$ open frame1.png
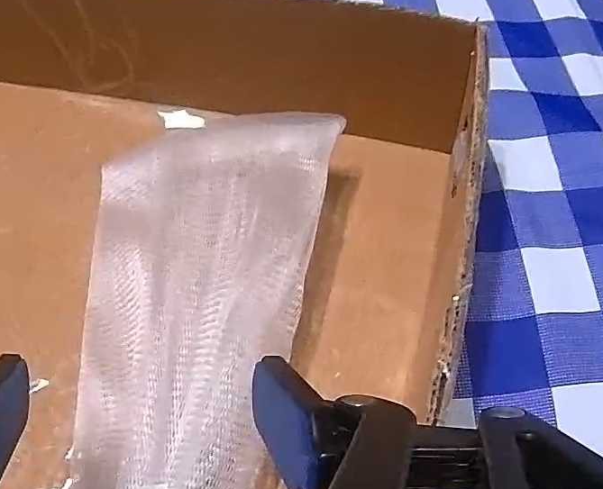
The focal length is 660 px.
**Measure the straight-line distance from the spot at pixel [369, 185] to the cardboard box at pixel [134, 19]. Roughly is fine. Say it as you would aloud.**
Four inches.

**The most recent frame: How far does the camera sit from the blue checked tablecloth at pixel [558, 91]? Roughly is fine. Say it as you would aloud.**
Twelve inches.

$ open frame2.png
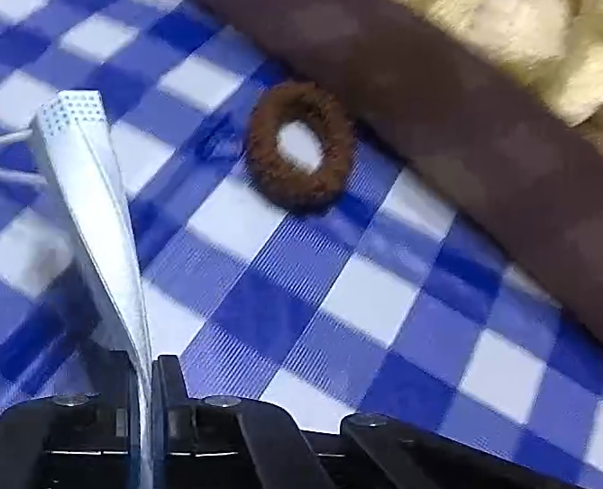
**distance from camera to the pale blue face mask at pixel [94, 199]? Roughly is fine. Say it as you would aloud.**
Five inches.

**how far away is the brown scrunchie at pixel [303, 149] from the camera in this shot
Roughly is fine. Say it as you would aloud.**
Eleven inches.

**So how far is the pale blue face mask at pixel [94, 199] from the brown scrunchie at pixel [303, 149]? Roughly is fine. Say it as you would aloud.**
Six inches.

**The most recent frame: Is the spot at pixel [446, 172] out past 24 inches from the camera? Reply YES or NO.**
NO.

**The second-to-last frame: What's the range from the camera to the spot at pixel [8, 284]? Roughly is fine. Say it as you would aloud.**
Nine inches.

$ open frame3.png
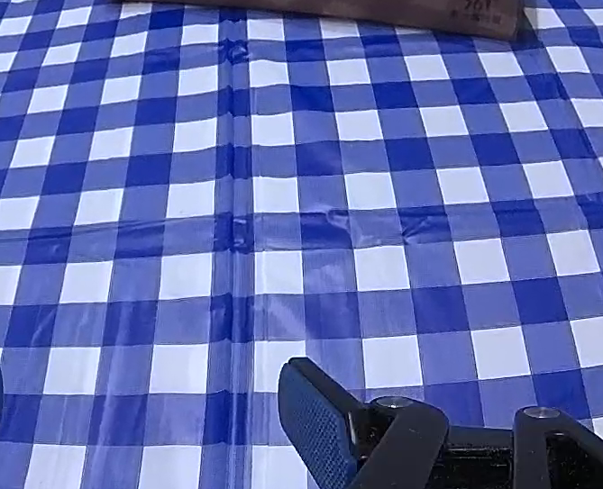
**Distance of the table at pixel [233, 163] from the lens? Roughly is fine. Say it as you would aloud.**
Sixteen inches.

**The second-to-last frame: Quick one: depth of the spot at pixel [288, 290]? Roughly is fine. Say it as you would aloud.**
Nine inches.

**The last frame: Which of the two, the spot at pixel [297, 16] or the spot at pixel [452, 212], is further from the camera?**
The spot at pixel [297, 16].

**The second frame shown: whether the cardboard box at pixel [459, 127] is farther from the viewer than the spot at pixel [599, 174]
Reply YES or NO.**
YES.

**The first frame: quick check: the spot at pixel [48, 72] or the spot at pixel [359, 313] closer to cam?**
The spot at pixel [359, 313].

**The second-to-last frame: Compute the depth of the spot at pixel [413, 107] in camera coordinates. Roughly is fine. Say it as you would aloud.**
Ten inches.

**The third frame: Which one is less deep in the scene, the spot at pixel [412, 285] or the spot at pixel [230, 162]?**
The spot at pixel [412, 285].

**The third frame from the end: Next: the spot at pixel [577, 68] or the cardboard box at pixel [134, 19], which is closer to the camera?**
The cardboard box at pixel [134, 19].

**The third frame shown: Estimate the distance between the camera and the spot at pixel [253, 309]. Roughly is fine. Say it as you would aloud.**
Fourteen inches.

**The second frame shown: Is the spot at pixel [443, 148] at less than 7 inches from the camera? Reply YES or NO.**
NO.

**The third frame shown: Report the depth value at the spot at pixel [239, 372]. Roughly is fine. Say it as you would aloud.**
Thirteen inches.

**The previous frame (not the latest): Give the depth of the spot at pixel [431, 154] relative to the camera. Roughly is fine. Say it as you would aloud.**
Ten inches.

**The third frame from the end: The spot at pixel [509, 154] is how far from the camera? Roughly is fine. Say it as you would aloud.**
Eleven inches.

